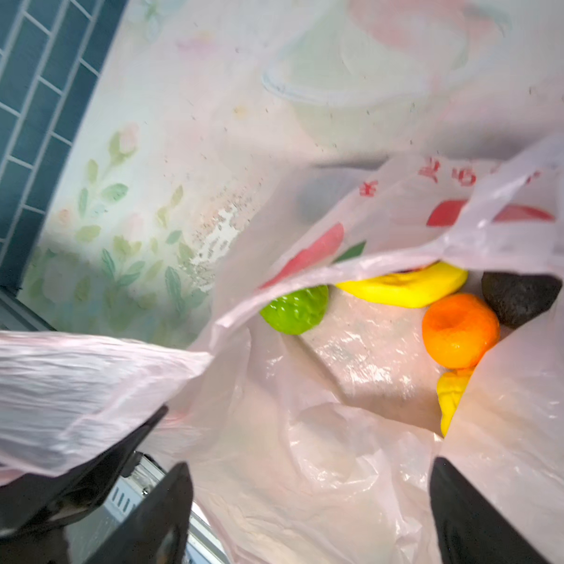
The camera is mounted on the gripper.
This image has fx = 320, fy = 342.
Query: Is the dark rough avocado leftward or rightward of the gripper?
Result: Right.
Query: Quick one: lateral offset from the jaws to the curved yellow banana @ 416,288?
Result: 104 mm right, roughly.
Query: Measure the sideways offset of the bumpy green round fruit @ 294,312 from the jaws.
Result: Roughly 9 mm left.
Query: What's the sideways correction so the jaws line up with the orange @ 460,325?
Result: Should be 130 mm right.
Query: Along the approach direction, how far must the gripper still advance to reach the dark rough avocado?
Result: Close to 168 mm.
